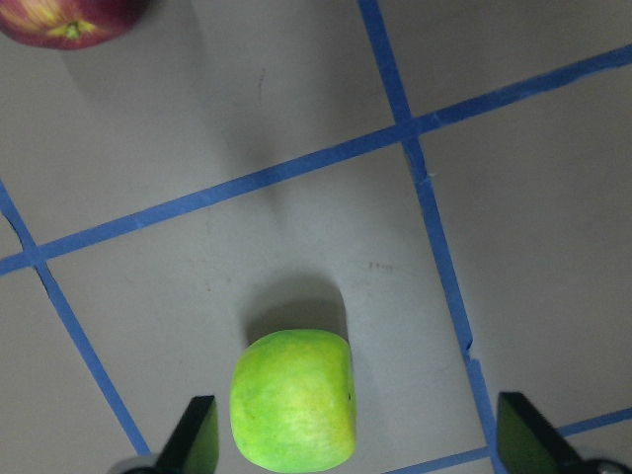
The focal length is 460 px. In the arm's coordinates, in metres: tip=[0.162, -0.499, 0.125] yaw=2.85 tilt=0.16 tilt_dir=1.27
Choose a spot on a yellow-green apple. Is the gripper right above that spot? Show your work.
Yellow-green apple: pixel (292, 394)
Where the gripper would land: (339, 274)
Error right in the picture ≈ -0.027 m
Error up in the picture ≈ -0.040 m
Picture right, in the arm's axes = (cos(yaw), sin(yaw)) = (cos(2.85), sin(2.85)) = (-0.958, 0.287)
Picture up, in the arm's axes = (-sin(yaw), cos(yaw)) = (-0.287, -0.958)
Move = error right * picture right + error up * picture up = -0.027 * (-0.958, 0.287) + (-0.040) * (-0.287, -0.958) = (0.037, 0.031) m
New position = tip + move = (0.162, -0.499) + (0.037, 0.031) = (0.199, -0.468) m
Length of the move = sqrt(0.037^2 + 0.031^2) = 0.048 m
Lined up (within 0.02 m)? 0.048 >= 0.02, so no
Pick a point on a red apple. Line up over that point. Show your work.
Red apple: pixel (46, 24)
Where the gripper would land: (339, 274)
Error right in the picture ≈ -0.122 m
Error up in the picture ≈ 0.137 m
Picture right, in the arm's axes = (cos(yaw), sin(yaw)) = (cos(2.85), sin(2.85)) = (-0.958, 0.287)
Picture up, in the arm's axes = (-sin(yaw), cos(yaw)) = (-0.287, -0.958)
Move = error right * picture right + error up * picture up = -0.122 * (-0.958, 0.287) + 0.137 * (-0.287, -0.958) = (0.078, -0.166) m
New position = tip + move = (0.162, -0.499) + (0.078, -0.166) = (0.240, -0.665) m
Length of the move = sqrt(0.078^2 + (-0.166)^2) = 0.183 m
Lined up already (within 0.02 m)? 0.183 >= 0.02, so no
